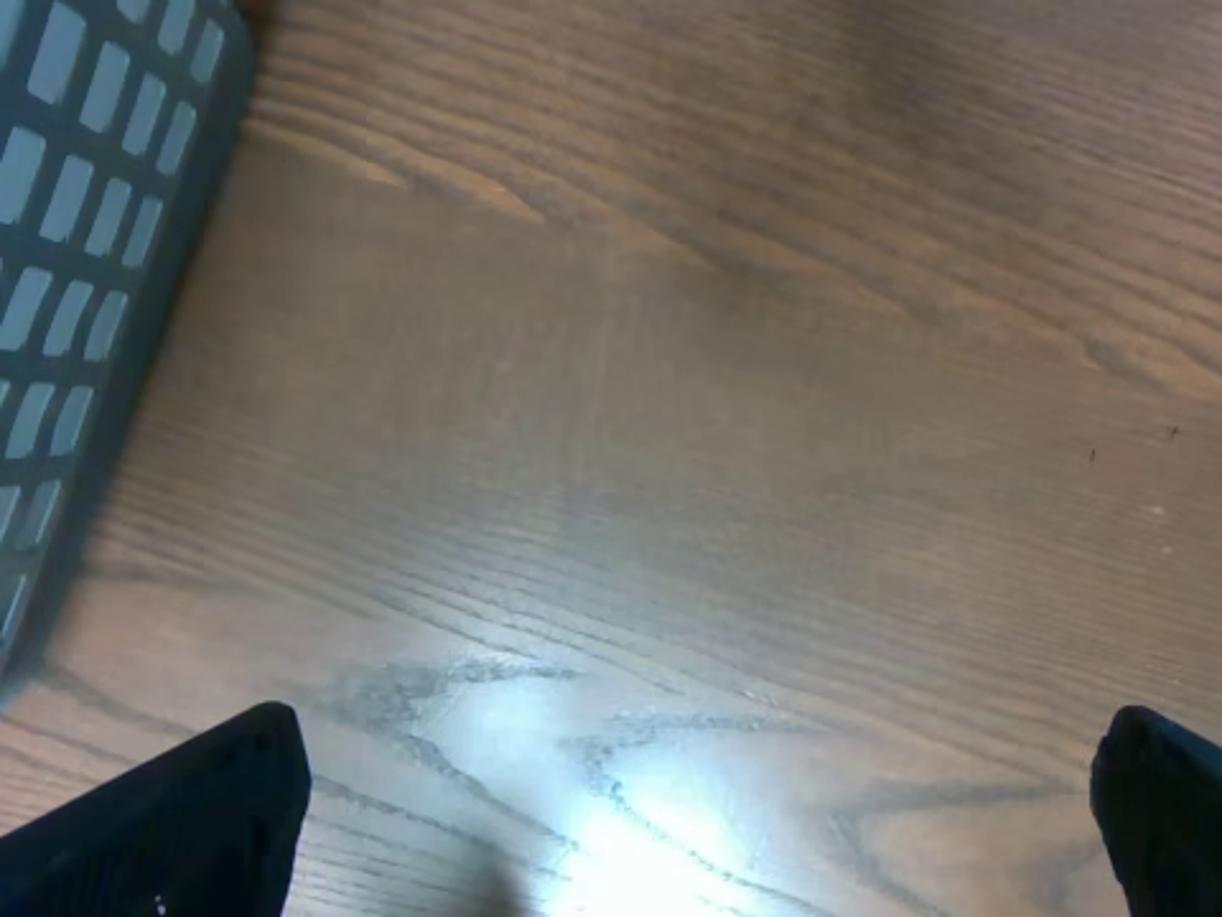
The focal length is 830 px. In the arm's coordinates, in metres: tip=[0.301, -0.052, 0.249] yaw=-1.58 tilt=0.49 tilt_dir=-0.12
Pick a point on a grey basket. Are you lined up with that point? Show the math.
Grey basket: pixel (62, 105)
Going straight down, the gripper lands at: (660, 554)
Offset right in the picture ≈ -0.177 m
Offset up in the picture ≈ 0.138 m
Picture right, in the arm's axes = (cos(yaw), sin(yaw)) = (cos(-1.58), sin(-1.58)) = (-0.009, -1.000)
Picture up, in the arm's axes = (-sin(yaw), cos(yaw)) = (1.000, -0.009)
Move = offset right × picture right + offset up × picture up = -0.177 × (-0.009, -1.000) + 0.138 × (1.000, -0.009) = (0.140, 0.176) m
Goal = tip + move = (0.301, -0.052) + (0.140, 0.176) = (0.441, 0.124) m
Distance to move = √(0.140² + 0.176²) = 0.225 m
Lined up (within 0.02 m)? 0.225 ≥ 0.02, so no
